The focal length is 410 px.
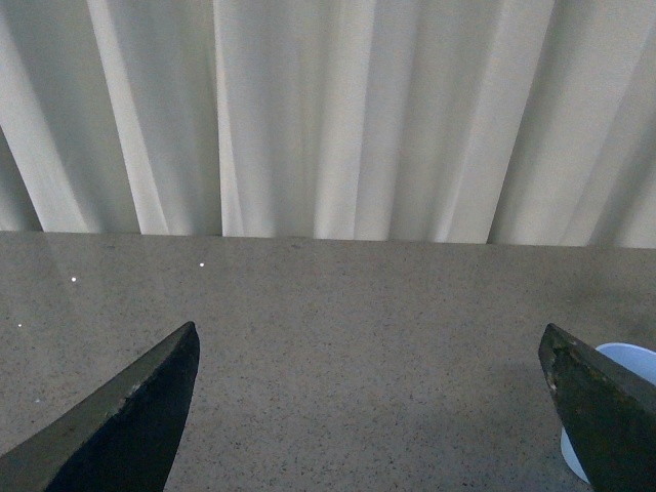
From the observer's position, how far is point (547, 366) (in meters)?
0.10

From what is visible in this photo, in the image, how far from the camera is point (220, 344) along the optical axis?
0.46m

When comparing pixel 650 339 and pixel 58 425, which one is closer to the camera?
pixel 58 425

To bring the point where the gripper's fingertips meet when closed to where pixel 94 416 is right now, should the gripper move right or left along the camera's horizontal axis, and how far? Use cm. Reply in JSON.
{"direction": "left", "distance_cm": 4.7}

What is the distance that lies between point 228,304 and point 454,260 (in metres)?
0.34

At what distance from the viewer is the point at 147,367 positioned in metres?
0.08

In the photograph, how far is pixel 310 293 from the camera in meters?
0.55

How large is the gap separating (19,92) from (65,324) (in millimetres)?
310

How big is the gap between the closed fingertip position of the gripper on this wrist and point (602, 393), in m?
0.05

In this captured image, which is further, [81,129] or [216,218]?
[216,218]

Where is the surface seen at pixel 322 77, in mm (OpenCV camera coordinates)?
(-7, -232, 541)

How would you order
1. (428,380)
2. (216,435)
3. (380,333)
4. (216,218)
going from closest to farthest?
(216,435) → (428,380) → (380,333) → (216,218)

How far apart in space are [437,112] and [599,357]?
545 mm

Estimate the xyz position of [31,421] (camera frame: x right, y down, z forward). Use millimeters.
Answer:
(-269, 154, 368)

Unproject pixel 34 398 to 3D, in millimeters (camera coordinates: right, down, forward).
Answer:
(-283, 141, 391)

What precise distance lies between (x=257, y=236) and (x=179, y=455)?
15.00 inches

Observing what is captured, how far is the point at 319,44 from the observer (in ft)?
1.71

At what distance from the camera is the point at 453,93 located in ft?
1.83

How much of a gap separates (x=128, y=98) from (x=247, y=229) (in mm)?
247

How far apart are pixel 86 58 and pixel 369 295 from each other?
19.06 inches

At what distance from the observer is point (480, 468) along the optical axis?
0.34 metres

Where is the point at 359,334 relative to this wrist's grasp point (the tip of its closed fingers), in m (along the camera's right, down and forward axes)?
(0.028, 0.076, 0.380)

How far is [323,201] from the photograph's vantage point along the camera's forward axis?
0.64 meters

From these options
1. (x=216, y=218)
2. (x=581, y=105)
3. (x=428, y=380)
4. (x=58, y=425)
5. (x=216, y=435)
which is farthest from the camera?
(x=216, y=218)

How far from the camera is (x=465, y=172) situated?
595mm

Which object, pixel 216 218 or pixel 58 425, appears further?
pixel 216 218

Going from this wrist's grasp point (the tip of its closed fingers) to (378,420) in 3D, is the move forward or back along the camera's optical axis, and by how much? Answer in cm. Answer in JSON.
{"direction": "forward", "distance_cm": 27.9}
